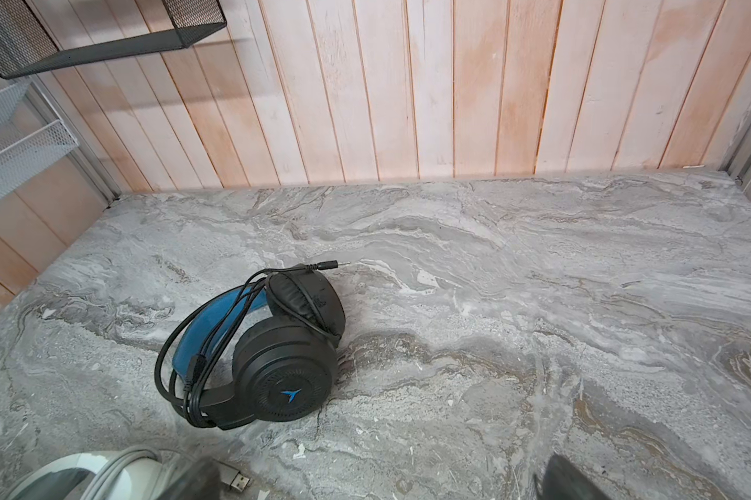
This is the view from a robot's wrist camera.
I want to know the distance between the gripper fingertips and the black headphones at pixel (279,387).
Roughly 245 mm.
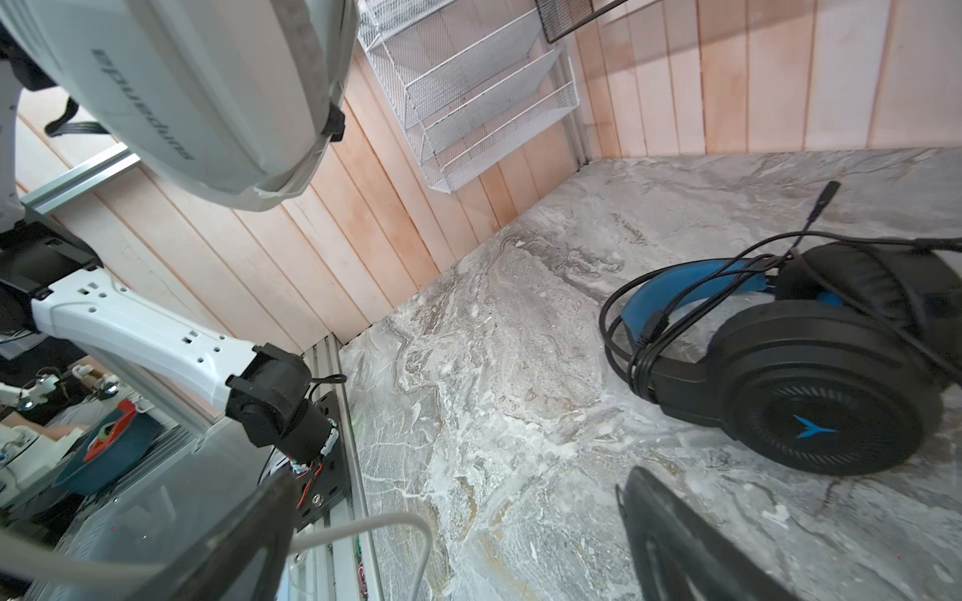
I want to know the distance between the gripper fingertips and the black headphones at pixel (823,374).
Roughly 212 mm.
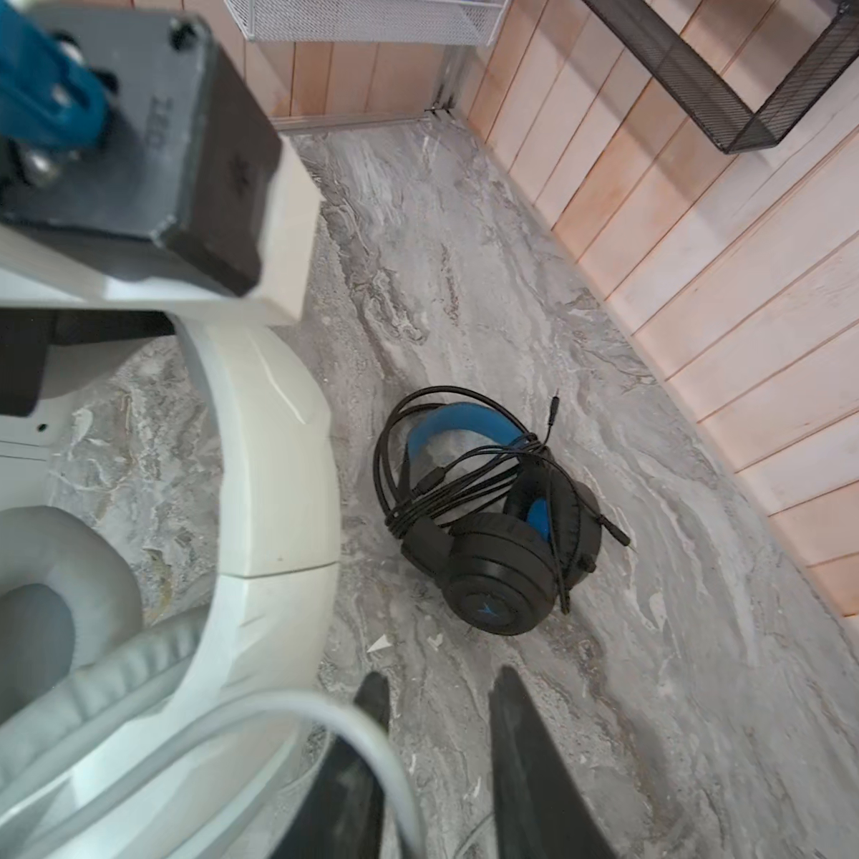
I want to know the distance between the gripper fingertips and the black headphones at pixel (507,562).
Roughly 271 mm.
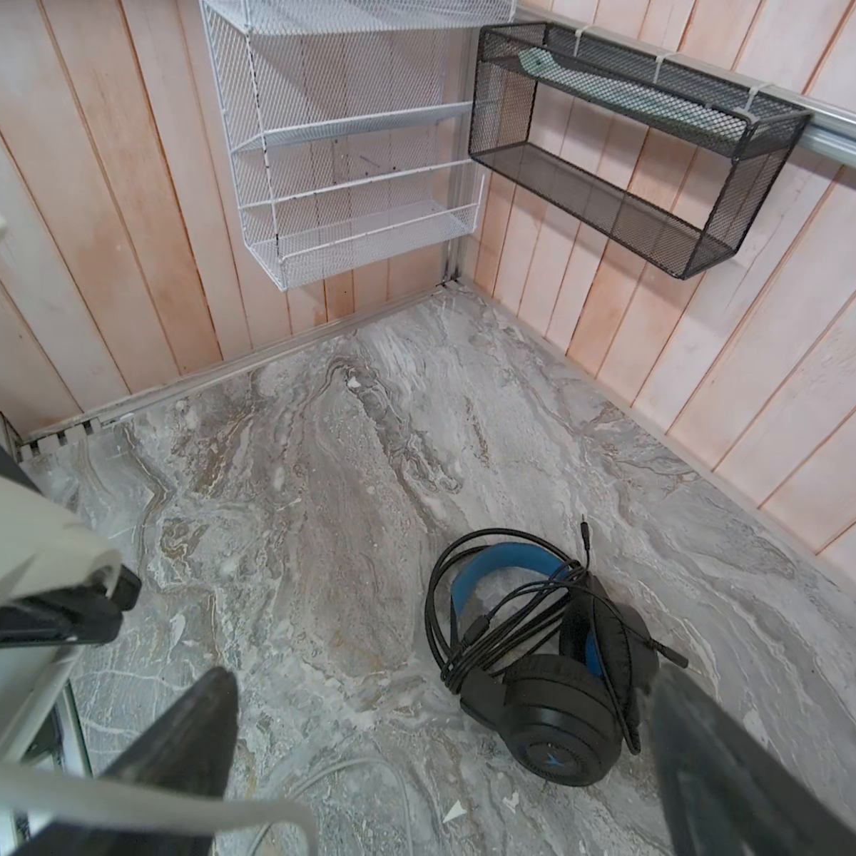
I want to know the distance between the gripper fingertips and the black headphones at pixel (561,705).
Roughly 319 mm.
